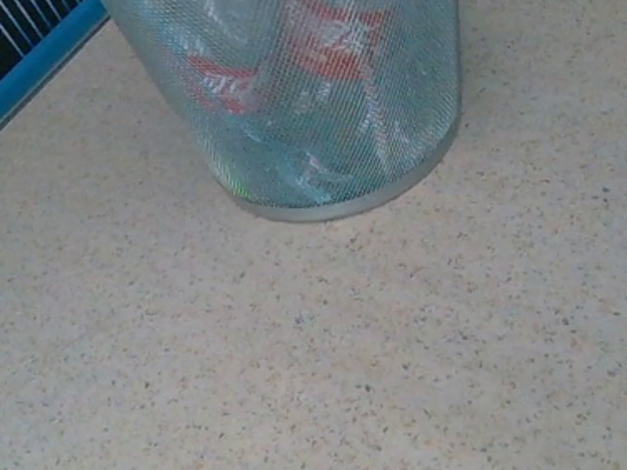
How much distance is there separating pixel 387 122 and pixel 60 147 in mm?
376

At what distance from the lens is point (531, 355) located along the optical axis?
1.261 ft

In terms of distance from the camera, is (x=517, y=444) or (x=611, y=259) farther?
(x=611, y=259)

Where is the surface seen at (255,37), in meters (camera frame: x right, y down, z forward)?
(-0.032, -0.109, 0.367)

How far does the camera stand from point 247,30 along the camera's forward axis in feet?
1.189

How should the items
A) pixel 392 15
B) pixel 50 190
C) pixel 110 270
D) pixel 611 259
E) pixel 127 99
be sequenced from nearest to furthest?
1. pixel 392 15
2. pixel 611 259
3. pixel 110 270
4. pixel 50 190
5. pixel 127 99

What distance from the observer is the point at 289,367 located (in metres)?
0.422

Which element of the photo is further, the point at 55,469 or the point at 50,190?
the point at 50,190

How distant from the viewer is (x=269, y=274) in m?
0.477

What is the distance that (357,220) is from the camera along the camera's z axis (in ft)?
1.593

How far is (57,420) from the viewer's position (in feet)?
1.457

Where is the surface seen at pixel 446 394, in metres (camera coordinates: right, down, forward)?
(0.077, 0.094, 0.383)

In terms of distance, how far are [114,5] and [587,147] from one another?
32.9 cm

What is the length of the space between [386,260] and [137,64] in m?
0.407

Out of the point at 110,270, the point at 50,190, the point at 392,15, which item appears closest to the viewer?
the point at 392,15

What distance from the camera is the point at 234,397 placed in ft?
1.376

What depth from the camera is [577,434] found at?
35.0 cm

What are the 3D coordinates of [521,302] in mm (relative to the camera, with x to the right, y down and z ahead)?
(128, 42, 408)

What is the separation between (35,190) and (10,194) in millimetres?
30

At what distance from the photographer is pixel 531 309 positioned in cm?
40.3

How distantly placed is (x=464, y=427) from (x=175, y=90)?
10.81 inches

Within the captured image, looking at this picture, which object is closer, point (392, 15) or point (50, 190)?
point (392, 15)

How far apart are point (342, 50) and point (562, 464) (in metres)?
0.256
